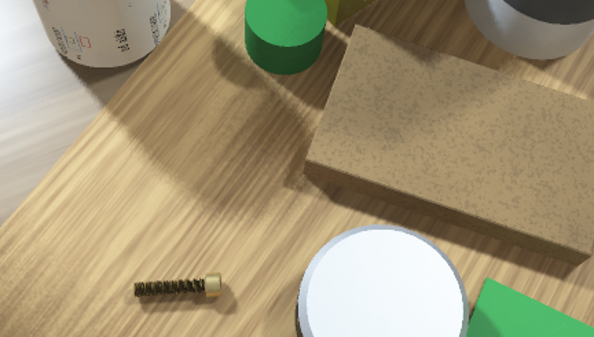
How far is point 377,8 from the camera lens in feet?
1.676

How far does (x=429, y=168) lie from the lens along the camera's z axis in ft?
1.468

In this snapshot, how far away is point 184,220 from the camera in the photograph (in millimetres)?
451

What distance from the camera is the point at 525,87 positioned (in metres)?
0.471

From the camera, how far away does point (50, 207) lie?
0.450 m

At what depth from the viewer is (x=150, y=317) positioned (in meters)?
0.430

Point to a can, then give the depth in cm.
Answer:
(381, 314), 40.2 cm

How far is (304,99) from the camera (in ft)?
1.587
